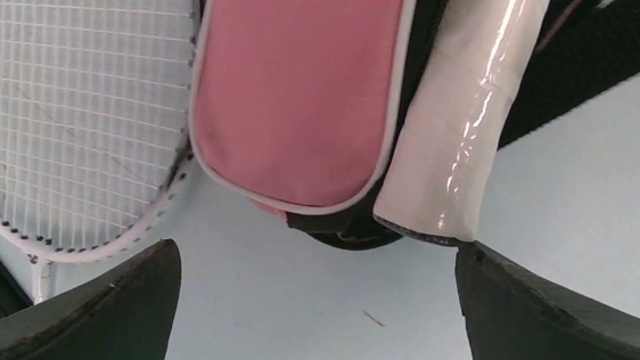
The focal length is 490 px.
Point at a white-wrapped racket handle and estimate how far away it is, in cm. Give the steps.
Position in the image: (429, 196)
Edges: (430, 57), (518, 84)
Apparent size = √((518 − 430)² + (84 − 57)²) = 92 px
Physical size ≈ 2.4 cm
Depth = focal length × physical size / apparent size = 490 × 2.4 / 92 = 12.8 cm
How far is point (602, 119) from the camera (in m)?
0.158
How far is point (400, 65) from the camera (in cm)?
13.1
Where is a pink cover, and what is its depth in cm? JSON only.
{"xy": [292, 105], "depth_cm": 14.6}
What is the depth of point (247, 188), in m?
0.158
